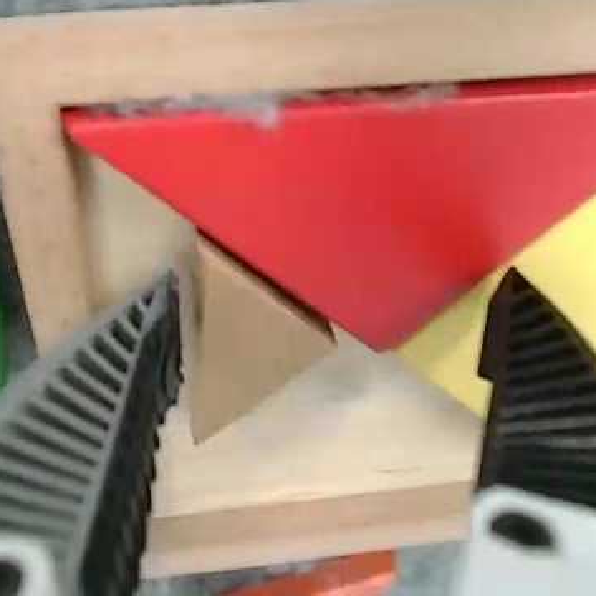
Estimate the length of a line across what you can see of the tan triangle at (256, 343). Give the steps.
Actual size: about 2.6 cm
Edges: (199, 340), (333, 348)
Size in the image = sqrt((333 - 199)^2 + (348 - 340)^2) = 134 px
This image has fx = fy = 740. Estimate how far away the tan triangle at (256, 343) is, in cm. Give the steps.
Depth = focal length * actual size / size in the image = 740 * 2.6 / 134 = 14.4 cm
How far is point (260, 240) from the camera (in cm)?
13.4
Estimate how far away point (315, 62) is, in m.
0.119
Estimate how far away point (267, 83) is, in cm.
12.0
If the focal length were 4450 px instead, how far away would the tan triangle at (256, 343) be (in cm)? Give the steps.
Depth = focal length * actual size / size in the image = 4450 * 2.6 / 134 = 86.3 cm
